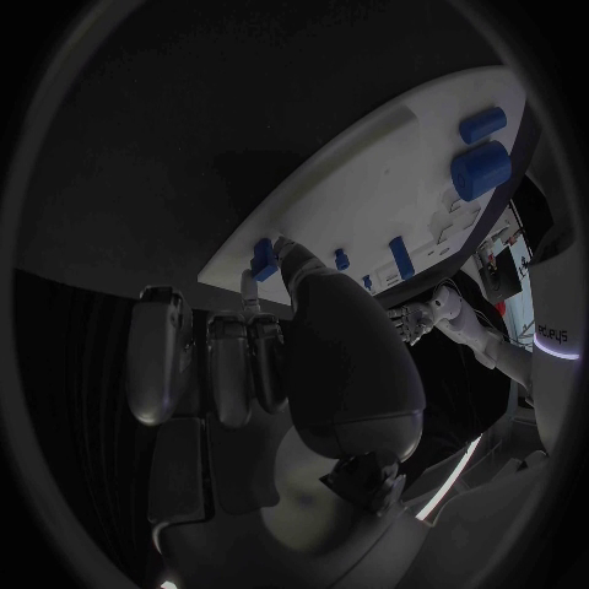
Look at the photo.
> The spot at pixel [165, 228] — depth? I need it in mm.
110 millimeters
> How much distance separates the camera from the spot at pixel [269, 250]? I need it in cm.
13.7 centimeters
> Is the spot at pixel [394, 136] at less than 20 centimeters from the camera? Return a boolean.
true
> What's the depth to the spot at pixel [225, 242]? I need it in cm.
14.1 centimeters
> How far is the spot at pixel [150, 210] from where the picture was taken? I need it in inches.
3.6 inches
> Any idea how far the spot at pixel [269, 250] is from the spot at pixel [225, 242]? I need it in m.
0.043 meters
